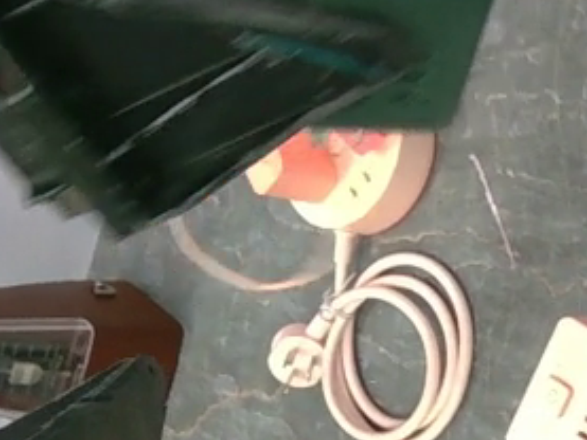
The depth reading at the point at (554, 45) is 0.46 metres.
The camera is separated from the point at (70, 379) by 0.66 metres.
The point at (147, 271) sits 0.73 metres from the camera.
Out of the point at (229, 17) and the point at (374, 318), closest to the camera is the point at (229, 17).
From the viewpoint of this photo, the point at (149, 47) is 0.22 metres away.
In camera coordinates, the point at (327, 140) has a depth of 0.53 metres.
